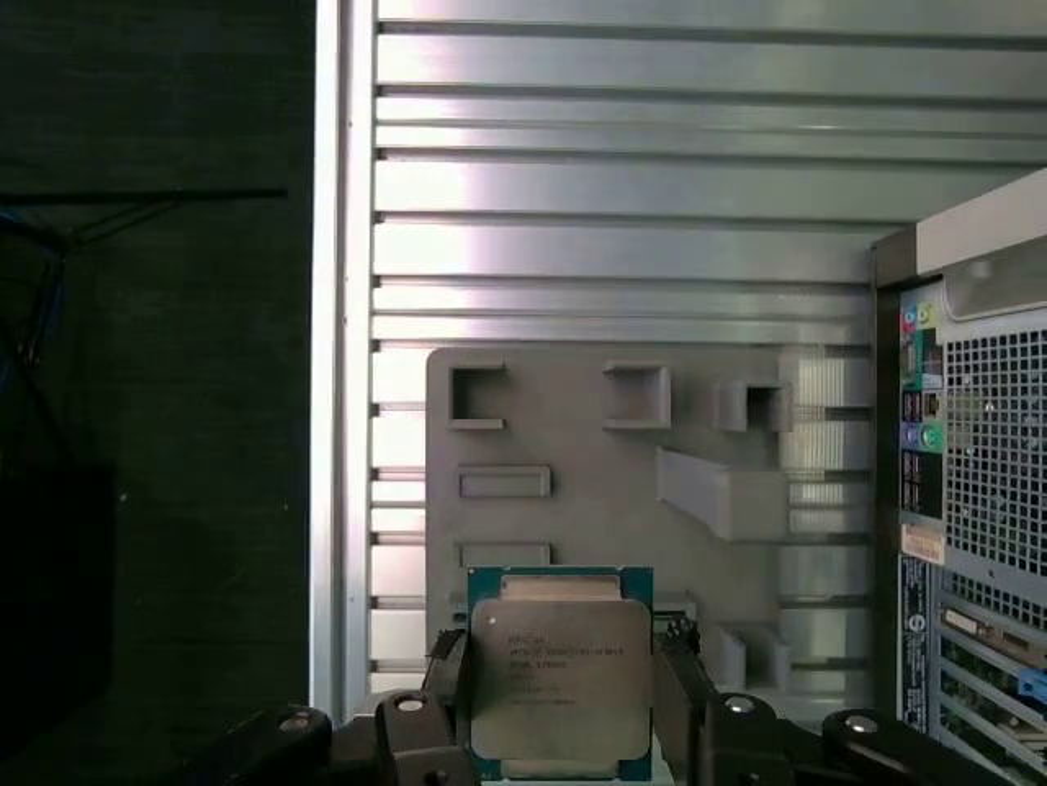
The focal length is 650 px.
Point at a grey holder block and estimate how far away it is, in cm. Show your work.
Position in the image: (743, 503)
Edges: (713, 533), (727, 467)
Apparent span = sqrt((727 - 713)**2 + (533 - 467)**2) = 67 px
Actual span ~ 2.8 cm
Distance from the camera = focal length * actual span / apparent span = 650 * 2.8 / 67 = 27.2 cm
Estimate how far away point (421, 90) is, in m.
0.41
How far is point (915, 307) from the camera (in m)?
0.38
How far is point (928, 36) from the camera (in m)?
0.41
